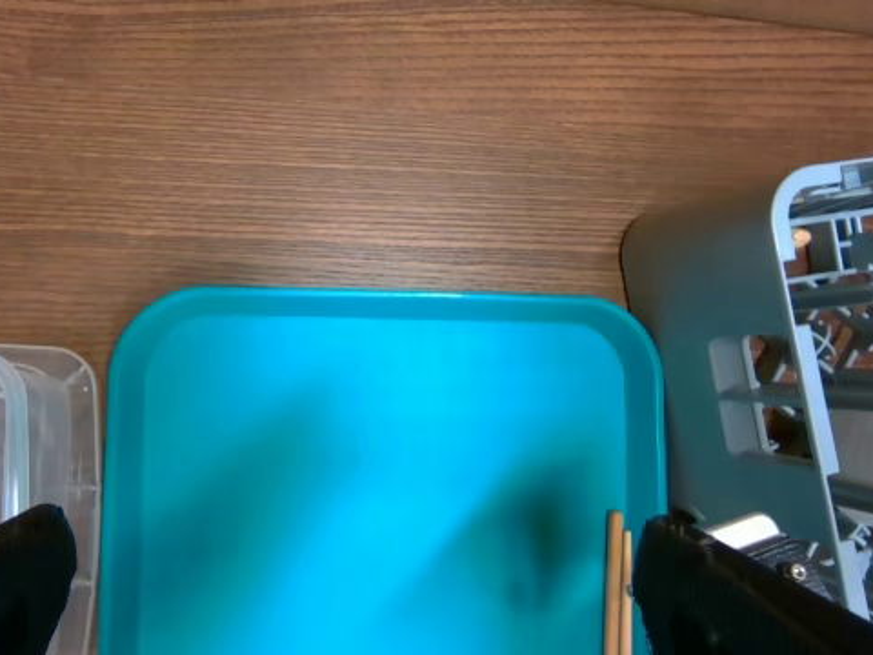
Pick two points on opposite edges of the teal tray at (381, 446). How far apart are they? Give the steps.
Actual size ≈ 29.9 cm
Edge pixels: (106, 471), (662, 471)
Size in pixels = 662 − 106 = 556 px
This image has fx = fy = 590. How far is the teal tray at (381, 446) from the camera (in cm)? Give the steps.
Distance = focal length × actual size / size in pixels = 590 × 29.9 / 556 = 31.7 cm
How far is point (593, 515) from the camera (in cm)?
33.8
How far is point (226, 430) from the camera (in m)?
0.310
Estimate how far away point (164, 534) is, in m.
0.301
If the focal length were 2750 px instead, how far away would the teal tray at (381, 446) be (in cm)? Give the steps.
Distance = focal length × actual size / size in pixels = 2750 × 29.9 / 556 = 147.9 cm
